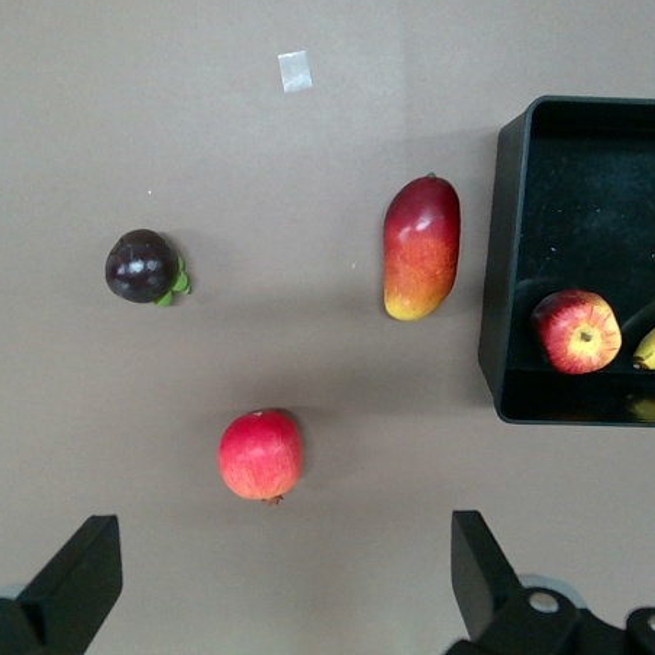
To push the apple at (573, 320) off the nearer of the photo's left and right edges, which side of it do I poke, left or right? left
If the image is given a quarter turn counterclockwise, would the apple end up above or below the small all-red round fruit at (260, 455)? above
If you covered the right half of this photo with your hand, would most of the dark purple fruit at (144, 270) still be visible? yes
To keep a tool well away from the dark purple fruit at (144, 270), on which side of the small all-red round fruit at (260, 455) should it wait, right or left in the image? right
Taking the top-left corner as the origin, which would have the maximum y pixel coordinate, the apple or the small all-red round fruit at (260, 455)? the small all-red round fruit
